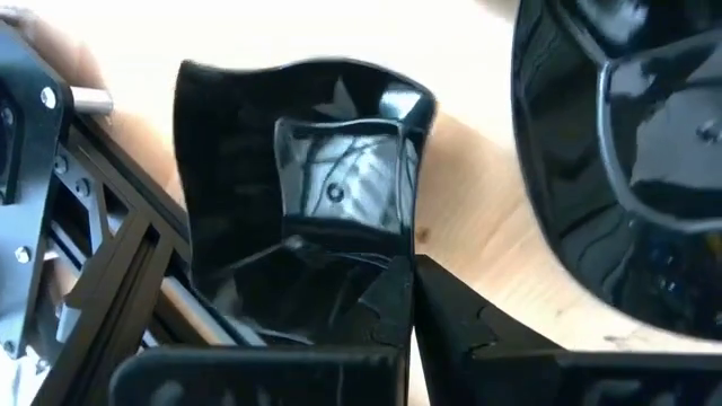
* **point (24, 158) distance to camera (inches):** 7.7
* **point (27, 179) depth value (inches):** 7.8
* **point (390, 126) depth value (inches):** 4.4
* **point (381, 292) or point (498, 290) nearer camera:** point (381, 292)
